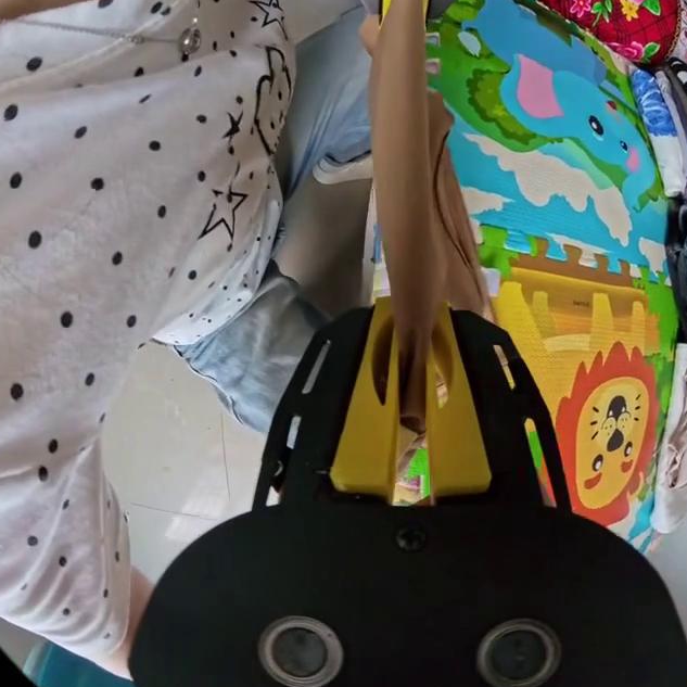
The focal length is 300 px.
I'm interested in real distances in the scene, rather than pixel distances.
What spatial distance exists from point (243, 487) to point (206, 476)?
191 millimetres

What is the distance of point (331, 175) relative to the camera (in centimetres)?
114.4

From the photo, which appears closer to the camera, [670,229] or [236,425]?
[670,229]

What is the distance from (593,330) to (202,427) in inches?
61.38

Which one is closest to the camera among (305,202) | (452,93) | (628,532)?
(452,93)

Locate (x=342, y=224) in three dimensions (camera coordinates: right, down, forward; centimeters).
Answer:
(-1.8, -49.8, 122.2)

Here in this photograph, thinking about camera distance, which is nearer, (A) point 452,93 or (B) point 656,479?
(A) point 452,93

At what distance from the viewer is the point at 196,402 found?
1.384 meters

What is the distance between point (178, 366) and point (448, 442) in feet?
5.020

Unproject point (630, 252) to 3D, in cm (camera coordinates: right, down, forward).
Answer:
(70.1, -21.1, 50.3)

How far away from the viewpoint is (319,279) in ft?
4.079

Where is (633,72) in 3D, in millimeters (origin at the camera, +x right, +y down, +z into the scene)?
(951, -932, 431)

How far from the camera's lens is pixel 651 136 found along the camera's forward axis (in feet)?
1.530

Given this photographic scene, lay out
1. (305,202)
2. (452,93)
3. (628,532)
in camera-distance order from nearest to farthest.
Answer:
(452,93) < (628,532) < (305,202)

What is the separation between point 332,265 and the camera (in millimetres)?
1239

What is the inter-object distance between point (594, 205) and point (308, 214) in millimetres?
1053

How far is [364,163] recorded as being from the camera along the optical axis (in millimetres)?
1075

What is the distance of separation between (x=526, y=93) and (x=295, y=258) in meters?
1.007

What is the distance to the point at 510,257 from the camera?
1.541ft

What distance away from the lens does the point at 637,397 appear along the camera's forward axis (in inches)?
20.49

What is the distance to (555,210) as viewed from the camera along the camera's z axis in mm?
476

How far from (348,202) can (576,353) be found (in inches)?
41.87
